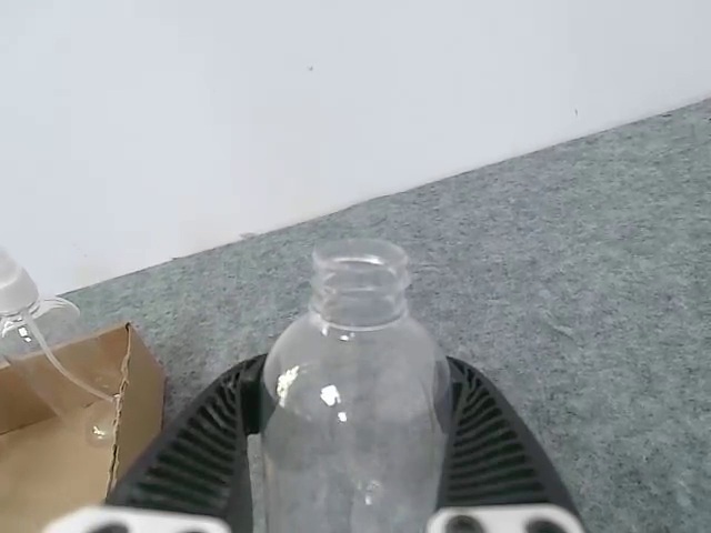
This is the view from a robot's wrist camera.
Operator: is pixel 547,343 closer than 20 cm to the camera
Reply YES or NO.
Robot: NO
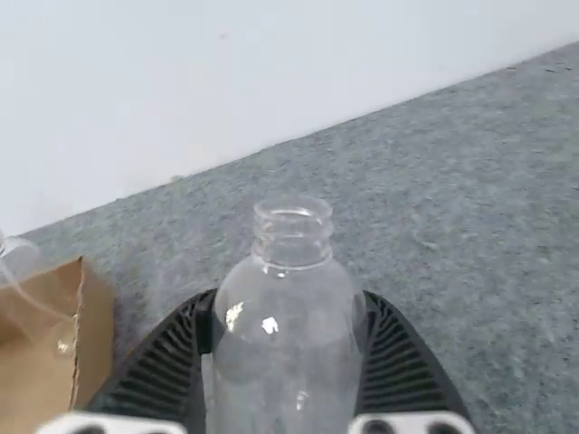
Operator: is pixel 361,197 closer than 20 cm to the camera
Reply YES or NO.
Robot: NO
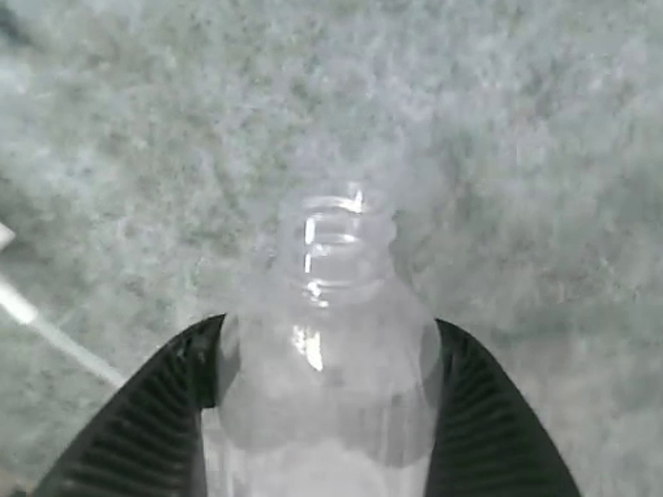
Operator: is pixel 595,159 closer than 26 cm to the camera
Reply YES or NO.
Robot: YES
